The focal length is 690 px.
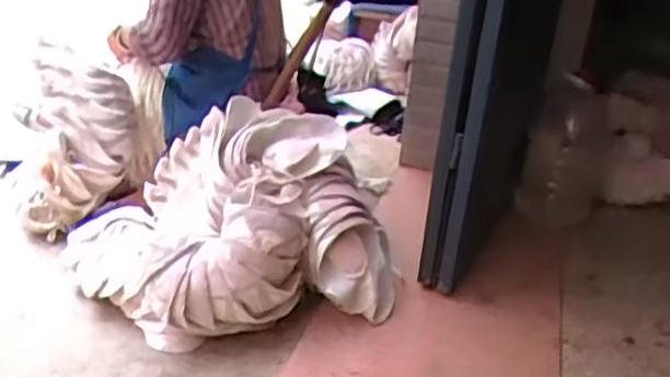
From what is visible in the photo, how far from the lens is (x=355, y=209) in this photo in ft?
5.018

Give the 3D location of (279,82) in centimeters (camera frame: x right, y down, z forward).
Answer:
(-15.9, -30.4, 200.0)

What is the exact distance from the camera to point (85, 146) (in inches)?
66.48

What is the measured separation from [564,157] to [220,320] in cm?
111.7

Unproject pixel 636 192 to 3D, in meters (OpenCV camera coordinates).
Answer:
(0.957, 0.012, 2.202)

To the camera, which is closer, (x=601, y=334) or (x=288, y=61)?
(x=601, y=334)

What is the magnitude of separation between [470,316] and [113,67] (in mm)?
1180

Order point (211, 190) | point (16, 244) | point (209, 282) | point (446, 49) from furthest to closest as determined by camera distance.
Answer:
point (446, 49)
point (16, 244)
point (211, 190)
point (209, 282)

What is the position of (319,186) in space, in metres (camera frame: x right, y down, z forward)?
(-0.036, -0.004, 1.553)

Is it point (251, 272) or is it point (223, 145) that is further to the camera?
point (223, 145)

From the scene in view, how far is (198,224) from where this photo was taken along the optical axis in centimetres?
148.9

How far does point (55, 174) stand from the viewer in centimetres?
168.4

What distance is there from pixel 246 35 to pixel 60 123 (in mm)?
524

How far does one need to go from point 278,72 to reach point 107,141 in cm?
52.0

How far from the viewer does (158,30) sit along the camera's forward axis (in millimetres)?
1628

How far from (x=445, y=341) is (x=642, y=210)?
102.3 cm

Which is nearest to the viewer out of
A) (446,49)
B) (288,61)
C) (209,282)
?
(209,282)

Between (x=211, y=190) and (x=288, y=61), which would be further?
(x=288, y=61)

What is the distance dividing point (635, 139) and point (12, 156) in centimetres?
199.4

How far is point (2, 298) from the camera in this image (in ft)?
5.350

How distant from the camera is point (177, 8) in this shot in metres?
1.641

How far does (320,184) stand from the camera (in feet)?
5.112

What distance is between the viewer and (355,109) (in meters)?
2.942
